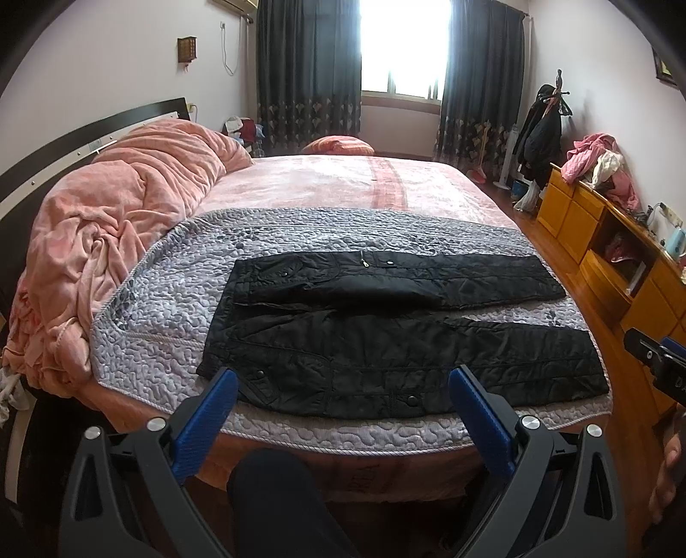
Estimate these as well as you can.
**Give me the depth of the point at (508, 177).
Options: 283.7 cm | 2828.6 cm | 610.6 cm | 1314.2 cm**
283.7 cm

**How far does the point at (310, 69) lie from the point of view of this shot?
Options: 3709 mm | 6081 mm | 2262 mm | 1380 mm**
2262 mm

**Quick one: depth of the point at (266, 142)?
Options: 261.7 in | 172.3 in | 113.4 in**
113.4 in

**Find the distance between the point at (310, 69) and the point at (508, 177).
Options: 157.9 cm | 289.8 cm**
289.8 cm

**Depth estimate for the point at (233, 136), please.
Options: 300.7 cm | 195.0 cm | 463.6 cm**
195.0 cm

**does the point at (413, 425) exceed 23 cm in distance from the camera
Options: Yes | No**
Yes

